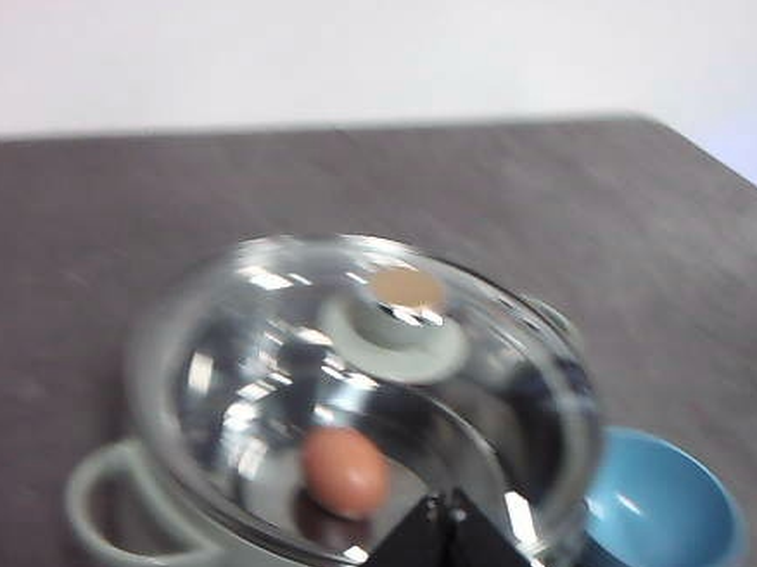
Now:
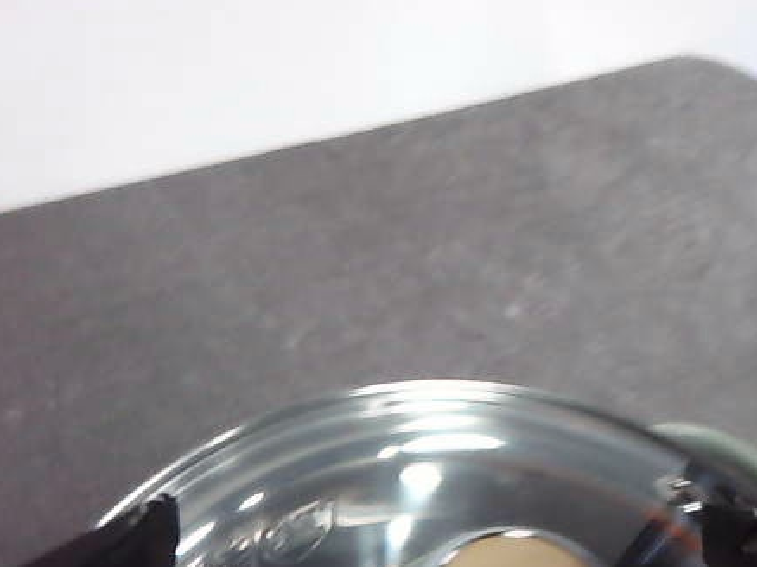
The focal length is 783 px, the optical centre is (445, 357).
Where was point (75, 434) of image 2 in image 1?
[143, 278]
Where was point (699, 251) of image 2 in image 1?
[599, 247]
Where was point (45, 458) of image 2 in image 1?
[123, 288]
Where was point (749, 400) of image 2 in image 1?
[604, 340]
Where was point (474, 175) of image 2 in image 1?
[447, 169]
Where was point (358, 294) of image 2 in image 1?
[347, 230]
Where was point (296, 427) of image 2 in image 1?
[304, 251]
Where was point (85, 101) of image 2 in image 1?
[173, 63]
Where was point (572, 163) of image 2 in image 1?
[523, 174]
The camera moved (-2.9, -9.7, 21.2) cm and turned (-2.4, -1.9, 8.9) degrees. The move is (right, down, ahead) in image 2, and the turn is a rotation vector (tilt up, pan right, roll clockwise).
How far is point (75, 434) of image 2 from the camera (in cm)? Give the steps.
Match in image 1: (143, 278)
Lens distortion: small
Without the rotation = (143, 278) rotated by (2.4, 1.9, -8.9) degrees = (160, 291)
Parallax in y = 291 - 434 = -143 px
Pixels from centre = 291 - 357 = -66 px
Depth = (focal length · move down - pixels from centre · move ahead) / parallax = (783 · (-9.7) - (-66) · 21.2) / (-143) = (-7595.1 - (-1399.2)) / (-143) = -6195.9 / (-143) = 43.3 cm
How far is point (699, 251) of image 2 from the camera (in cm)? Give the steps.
Match in image 1: (599, 247)
Lens distortion: small
Without the rotation = (599, 247) rotated by (2.4, 1.9, -8.9) degrees = (606, 188)
Parallax in x = 606 - 699 = -93 px
Pixels from centre = 606 - 445 = 161 px
Depth = (focal length · move right - pixels from centre · move ahead) / parallax = (783 · (-2.9) - 161 · 21.2) / (-93) = (-2270.7 - 3413.2) / (-93) = -5683.9 / (-93) = 61.1 cm
